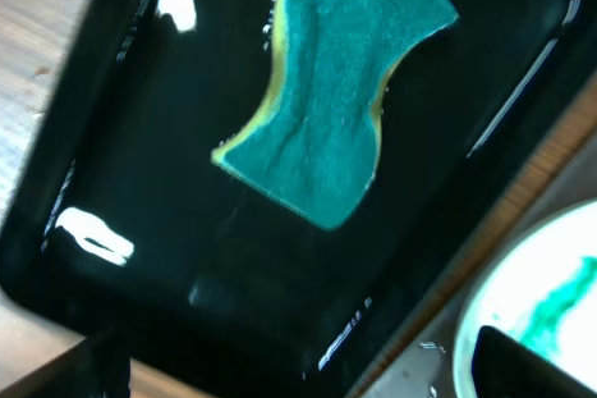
<question>Moving left or right — which one takes the gripper away from the sponge near (356,17)?</question>
<answer>left</answer>
<question>Would the fingertips stop short of being level with the sponge near (356,17) if the gripper moved 6 in the way it points? Return a boolean.</question>
<answer>false</answer>
